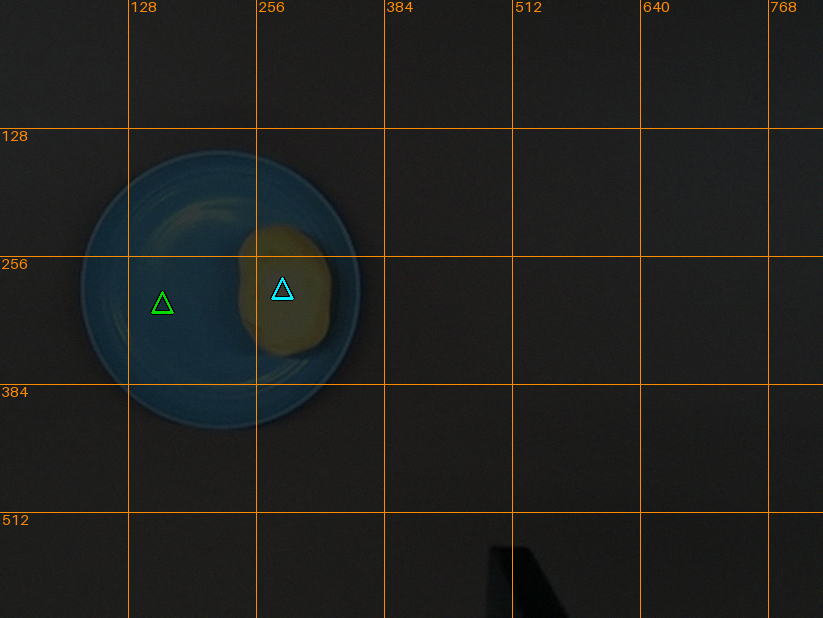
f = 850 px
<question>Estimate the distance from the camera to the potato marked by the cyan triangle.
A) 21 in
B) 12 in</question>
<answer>A</answer>
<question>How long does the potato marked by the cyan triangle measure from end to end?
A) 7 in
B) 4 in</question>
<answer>B</answer>
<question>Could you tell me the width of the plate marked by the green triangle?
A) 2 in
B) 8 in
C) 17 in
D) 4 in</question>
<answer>B</answer>
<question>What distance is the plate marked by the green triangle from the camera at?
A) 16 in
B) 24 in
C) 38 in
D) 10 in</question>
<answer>B</answer>
